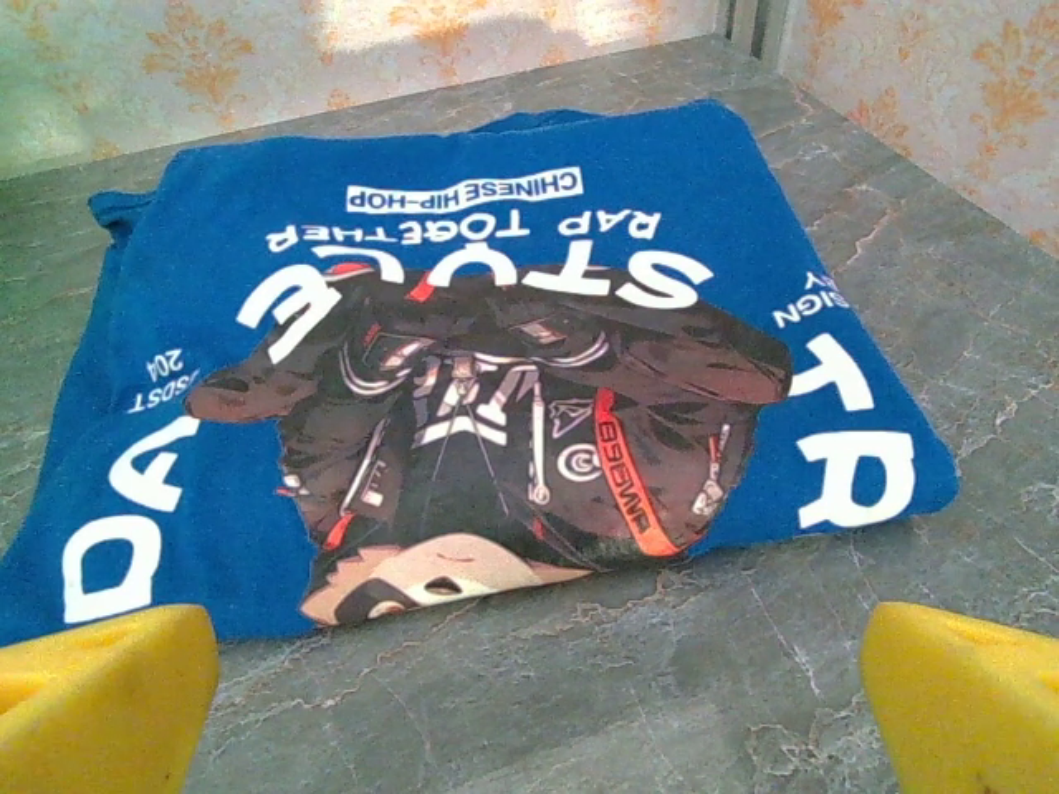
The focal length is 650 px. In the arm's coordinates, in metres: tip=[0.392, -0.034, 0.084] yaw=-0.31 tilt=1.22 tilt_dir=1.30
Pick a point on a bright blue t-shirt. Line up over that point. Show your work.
Bright blue t-shirt: pixel (497, 315)
Where the gripper would land: (568, 760)
Gap right in the image ≈ -0.017 m
Gap up in the image ≈ 0.121 m
Image right, in the arm's axes = (cos(yaw), sin(yaw)) = (cos(-0.31), sin(-0.31)) = (0.952, -0.305)
Image up, in the arm's axes = (-sin(yaw), cos(yaw)) = (0.305, 0.952)
Move = gap right × image right + gap up × image up = -0.017 × (0.952, -0.305) + 0.121 × (0.305, 0.952) = (0.021, 0.120) m
Goal = tip + move = (0.392, -0.034) + (0.021, 0.120) = (0.413, 0.086) m
Length of the move = √(0.021² + 0.120²) = 0.122 m
Lined up before moving (within 0.02 m)? 0.122 ≥ 0.02, so no
